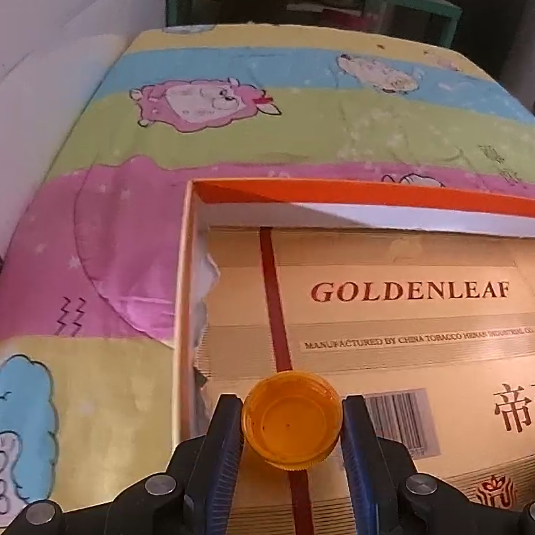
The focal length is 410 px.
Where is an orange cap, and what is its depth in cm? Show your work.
Pixel: (293, 413)
Opposite edges: (292, 371), (292, 470)
Size in the image = 470 - 371 = 99 px
Physical size: about 3.1 cm
Distance from the camera = focal length * physical size / size in the image = 410 * 3.1 / 99 = 12.8 cm
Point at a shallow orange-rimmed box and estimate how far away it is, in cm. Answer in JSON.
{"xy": [333, 205], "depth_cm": 20.1}
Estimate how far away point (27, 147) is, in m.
0.21
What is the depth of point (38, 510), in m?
0.06
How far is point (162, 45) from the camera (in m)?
0.40
